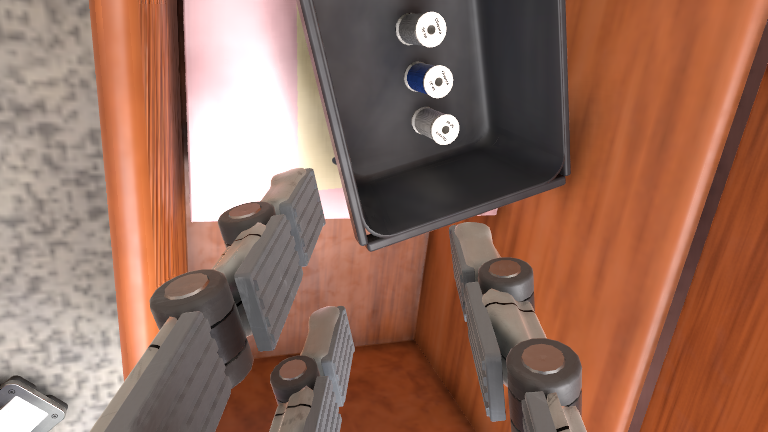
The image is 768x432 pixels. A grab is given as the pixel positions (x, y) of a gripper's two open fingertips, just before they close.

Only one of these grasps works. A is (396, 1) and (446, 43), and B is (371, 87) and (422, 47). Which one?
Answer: A

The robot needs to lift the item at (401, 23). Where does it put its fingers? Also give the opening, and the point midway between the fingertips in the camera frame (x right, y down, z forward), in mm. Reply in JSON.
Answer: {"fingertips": [[391, 48], [442, 7]], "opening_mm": 60, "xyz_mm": [30, -172, 447]}

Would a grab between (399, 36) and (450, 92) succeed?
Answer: No

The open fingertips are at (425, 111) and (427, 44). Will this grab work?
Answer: No

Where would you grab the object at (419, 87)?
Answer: [[418, 103], [432, 51]]

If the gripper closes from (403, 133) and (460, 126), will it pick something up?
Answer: Yes

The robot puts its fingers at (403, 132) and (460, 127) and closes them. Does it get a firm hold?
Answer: Yes

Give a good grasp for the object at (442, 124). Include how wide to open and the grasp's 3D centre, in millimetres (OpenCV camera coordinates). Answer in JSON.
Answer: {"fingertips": [[409, 138], [457, 116]], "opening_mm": 55, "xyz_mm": [50, -88, 487]}

